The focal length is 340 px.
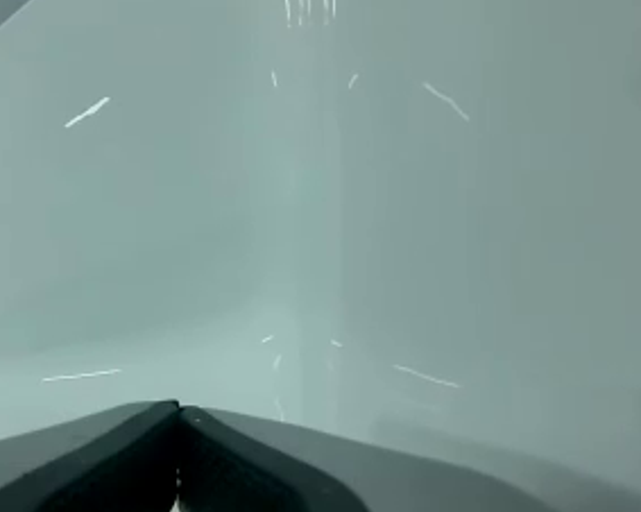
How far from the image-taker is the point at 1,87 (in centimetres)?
22.5

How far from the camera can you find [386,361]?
347 mm

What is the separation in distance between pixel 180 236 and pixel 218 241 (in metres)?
0.041

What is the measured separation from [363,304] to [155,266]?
22.1cm

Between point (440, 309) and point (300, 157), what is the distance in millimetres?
186

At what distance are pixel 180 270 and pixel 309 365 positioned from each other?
0.558 feet

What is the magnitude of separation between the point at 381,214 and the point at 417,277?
66 mm

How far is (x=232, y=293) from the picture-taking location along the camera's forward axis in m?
0.366

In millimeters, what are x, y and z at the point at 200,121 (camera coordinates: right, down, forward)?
(-100, -122, 280)

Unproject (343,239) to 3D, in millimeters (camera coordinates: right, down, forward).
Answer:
(21, -16, 333)

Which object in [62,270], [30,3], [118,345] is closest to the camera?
[30,3]

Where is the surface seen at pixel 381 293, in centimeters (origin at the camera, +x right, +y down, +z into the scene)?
(5.8, 3.5, 34.2)

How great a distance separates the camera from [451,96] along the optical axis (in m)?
0.269

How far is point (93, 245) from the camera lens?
323 mm

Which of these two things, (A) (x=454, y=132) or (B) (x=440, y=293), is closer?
(A) (x=454, y=132)

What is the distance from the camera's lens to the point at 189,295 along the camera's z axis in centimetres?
36.3

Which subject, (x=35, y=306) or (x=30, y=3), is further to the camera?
(x=35, y=306)

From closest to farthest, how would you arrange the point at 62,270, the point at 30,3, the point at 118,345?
the point at 30,3, the point at 62,270, the point at 118,345

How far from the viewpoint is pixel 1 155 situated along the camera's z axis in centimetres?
25.7

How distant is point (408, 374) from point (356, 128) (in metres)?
0.231

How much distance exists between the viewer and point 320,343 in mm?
363

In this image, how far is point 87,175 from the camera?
0.937 ft
